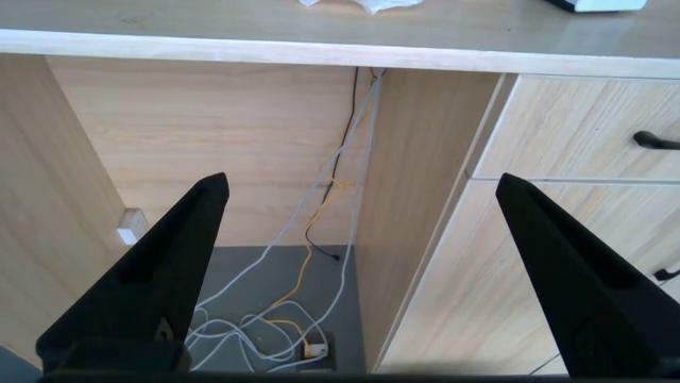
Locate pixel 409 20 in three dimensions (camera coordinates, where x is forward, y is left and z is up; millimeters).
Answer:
(305, -62, 158)

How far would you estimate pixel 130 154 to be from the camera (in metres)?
0.943

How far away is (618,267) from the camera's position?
84 mm

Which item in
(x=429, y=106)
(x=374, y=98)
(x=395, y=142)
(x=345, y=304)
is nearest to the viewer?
(x=429, y=106)

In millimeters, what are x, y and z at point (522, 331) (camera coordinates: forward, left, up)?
(742, -393, -282)

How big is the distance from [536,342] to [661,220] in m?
0.396

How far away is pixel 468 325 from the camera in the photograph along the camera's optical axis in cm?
69.6

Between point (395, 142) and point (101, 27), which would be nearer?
point (101, 27)

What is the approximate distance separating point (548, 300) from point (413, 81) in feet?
1.710

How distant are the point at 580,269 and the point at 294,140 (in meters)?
0.877

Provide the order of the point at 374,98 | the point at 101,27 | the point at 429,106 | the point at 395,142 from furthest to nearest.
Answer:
the point at 374,98 > the point at 395,142 > the point at 429,106 > the point at 101,27

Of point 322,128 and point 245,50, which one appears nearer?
point 245,50

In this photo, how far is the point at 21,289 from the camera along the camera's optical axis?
69.9cm

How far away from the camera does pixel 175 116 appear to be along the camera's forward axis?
0.866m

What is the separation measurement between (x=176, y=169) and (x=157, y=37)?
2.599 feet

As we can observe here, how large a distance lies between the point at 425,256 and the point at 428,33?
33.3 centimetres

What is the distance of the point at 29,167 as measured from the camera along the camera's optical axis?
0.708 metres

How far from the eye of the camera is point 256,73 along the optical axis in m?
0.794

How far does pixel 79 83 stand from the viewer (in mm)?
787

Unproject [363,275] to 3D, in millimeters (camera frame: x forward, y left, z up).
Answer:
(1032, -73, -224)

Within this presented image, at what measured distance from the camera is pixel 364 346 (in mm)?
1023

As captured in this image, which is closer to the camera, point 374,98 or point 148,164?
point 374,98

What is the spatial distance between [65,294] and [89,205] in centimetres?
22.2
